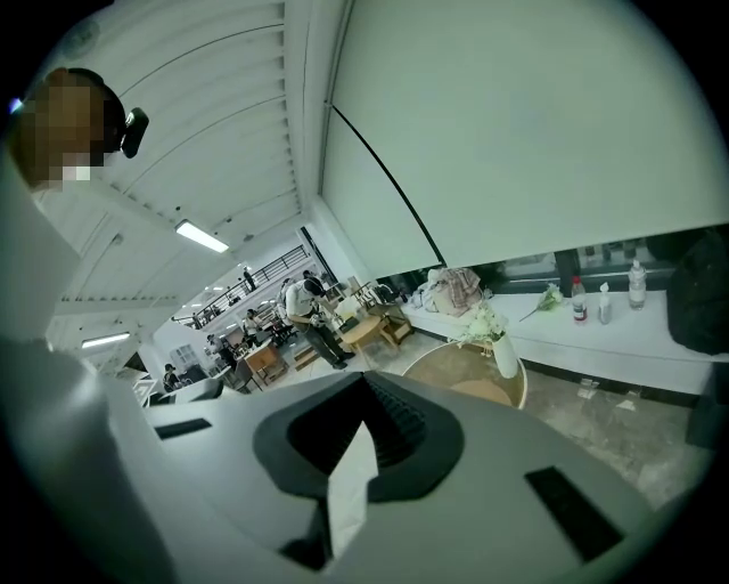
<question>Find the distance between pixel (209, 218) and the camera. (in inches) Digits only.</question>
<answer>76.2</answer>
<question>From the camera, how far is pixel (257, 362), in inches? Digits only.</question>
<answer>127.0</answer>
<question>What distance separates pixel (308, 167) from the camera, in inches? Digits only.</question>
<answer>80.0</answer>
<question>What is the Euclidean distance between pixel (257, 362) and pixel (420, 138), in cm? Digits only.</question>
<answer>437.6</answer>
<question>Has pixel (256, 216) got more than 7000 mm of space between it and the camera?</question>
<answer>No.</answer>
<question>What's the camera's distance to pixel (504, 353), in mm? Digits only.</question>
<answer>458</answer>
